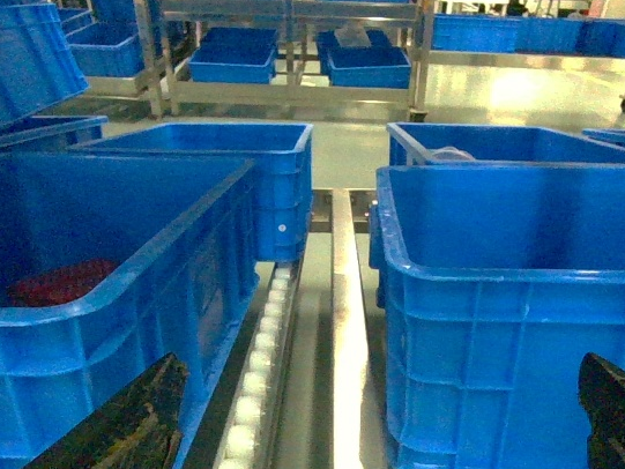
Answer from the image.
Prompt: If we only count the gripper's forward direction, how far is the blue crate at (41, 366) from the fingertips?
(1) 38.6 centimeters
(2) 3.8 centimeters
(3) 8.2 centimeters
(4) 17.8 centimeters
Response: 3

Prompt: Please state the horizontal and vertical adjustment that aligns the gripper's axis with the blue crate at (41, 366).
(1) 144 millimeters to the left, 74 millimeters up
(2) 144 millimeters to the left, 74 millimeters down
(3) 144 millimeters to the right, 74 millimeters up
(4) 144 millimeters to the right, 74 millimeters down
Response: 2

